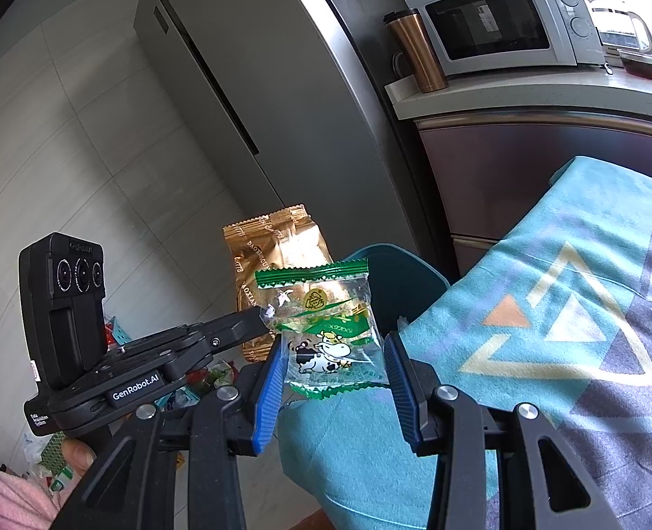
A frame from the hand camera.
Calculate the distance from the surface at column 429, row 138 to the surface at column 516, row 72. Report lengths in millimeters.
277 millimeters
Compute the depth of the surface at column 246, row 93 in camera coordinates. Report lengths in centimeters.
67.1 centimeters
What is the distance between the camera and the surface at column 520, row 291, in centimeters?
17.0 centimeters
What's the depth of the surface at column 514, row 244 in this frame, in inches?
7.9 inches
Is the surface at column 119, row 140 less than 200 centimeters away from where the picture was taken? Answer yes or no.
yes
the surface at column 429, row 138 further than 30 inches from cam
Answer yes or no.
no
